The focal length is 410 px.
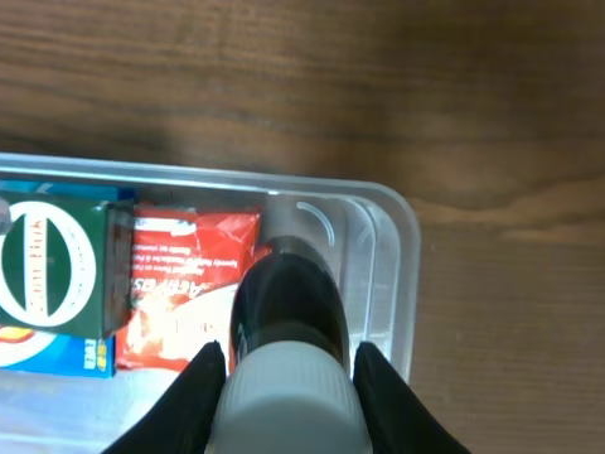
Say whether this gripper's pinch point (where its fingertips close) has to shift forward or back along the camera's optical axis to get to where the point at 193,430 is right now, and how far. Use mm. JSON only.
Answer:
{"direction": "back", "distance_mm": 30}

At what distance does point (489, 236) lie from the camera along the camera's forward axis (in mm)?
240

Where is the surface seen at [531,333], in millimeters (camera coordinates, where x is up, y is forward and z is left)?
(-64, 248, -137)

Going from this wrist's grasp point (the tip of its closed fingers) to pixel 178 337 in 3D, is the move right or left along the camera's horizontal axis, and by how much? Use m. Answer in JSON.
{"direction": "left", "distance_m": 0.060}

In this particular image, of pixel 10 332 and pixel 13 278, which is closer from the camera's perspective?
pixel 13 278

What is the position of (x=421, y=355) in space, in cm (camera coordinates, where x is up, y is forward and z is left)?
(-7.7, 24.9, -7.2)

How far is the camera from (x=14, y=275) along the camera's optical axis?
0.589 feet

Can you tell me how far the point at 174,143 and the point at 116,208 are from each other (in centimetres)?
6.4

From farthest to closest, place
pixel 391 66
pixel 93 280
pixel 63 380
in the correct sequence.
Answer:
1. pixel 63 380
2. pixel 391 66
3. pixel 93 280

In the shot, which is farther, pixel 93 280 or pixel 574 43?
pixel 574 43

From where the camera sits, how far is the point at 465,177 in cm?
23.5

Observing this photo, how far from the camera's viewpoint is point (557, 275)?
24.3 cm

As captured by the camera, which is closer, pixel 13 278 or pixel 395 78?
pixel 13 278

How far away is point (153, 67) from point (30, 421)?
232 millimetres

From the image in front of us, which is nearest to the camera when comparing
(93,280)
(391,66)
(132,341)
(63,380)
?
(93,280)

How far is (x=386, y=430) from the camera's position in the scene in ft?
0.21

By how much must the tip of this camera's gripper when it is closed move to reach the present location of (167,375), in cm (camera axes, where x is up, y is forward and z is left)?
(-5.6, 15.2, 8.0)

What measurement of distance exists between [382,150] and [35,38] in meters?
0.20

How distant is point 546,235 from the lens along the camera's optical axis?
240 mm

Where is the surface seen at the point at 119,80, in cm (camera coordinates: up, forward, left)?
(8.3, 22.7, 10.4)

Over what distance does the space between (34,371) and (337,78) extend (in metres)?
0.23

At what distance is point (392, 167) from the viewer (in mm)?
234

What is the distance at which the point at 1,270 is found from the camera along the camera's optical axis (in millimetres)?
180

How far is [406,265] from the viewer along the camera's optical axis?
0.24 meters

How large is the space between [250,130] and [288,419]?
0.18m

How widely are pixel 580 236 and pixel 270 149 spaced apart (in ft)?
0.61

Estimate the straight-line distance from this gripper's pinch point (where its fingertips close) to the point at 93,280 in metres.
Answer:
0.12
